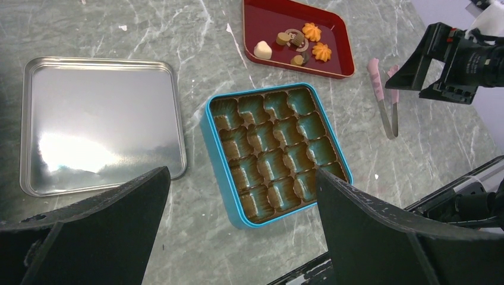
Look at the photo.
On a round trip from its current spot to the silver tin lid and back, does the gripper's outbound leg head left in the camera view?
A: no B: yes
B
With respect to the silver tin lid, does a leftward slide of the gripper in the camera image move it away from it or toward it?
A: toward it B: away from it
A
